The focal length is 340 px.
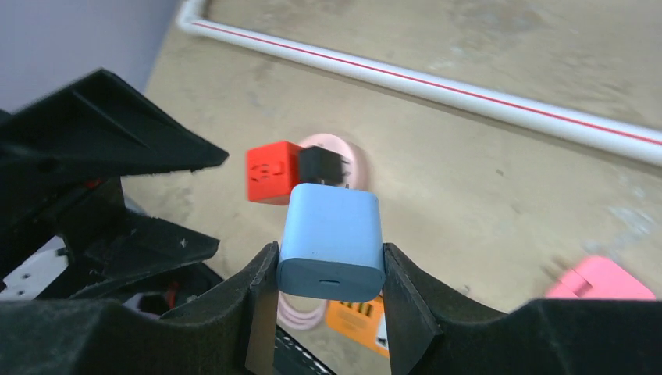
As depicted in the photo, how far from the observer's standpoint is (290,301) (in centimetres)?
43.4

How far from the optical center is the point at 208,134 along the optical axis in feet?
1.80

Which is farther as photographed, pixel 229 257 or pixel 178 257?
pixel 229 257

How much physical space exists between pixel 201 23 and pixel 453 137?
1.502 ft

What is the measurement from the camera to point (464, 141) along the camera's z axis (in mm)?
356

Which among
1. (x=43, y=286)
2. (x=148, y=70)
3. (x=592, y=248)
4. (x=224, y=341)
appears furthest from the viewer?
(x=148, y=70)

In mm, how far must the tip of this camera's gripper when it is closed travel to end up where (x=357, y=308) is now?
230

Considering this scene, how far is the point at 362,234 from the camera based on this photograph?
135mm

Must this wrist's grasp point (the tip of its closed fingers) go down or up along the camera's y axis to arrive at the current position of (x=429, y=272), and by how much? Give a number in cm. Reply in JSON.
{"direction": "down", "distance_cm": 5.8}

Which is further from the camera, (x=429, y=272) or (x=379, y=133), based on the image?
(x=379, y=133)

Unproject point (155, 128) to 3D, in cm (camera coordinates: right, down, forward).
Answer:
(-9.9, -3.5, 18.3)

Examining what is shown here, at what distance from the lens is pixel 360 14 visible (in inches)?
17.27

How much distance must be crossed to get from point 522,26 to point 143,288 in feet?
1.90

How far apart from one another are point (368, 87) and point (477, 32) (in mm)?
134

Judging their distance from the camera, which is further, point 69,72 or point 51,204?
point 69,72

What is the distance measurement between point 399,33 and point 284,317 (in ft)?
1.25

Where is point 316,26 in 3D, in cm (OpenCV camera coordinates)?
(-2.9, -23.2, 47.1)

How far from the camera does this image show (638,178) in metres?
0.28

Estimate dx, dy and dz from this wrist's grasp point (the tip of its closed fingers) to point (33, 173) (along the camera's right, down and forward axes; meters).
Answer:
(-0.138, -0.035, 0.005)

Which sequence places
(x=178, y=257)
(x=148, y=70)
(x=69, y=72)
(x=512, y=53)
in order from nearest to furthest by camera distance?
(x=178, y=257) < (x=512, y=53) < (x=69, y=72) < (x=148, y=70)

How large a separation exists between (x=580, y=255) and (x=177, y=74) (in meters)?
0.65

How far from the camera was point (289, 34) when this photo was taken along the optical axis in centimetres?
49.3

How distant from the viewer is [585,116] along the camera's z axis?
0.942 feet

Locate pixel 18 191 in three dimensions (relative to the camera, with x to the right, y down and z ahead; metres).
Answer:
(-0.162, 0.000, 0.170)

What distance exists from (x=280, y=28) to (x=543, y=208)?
16.70 inches

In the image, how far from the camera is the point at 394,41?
0.41m

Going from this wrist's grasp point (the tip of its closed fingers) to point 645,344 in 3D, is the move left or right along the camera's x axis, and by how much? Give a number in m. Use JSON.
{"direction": "right", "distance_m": 0.031}
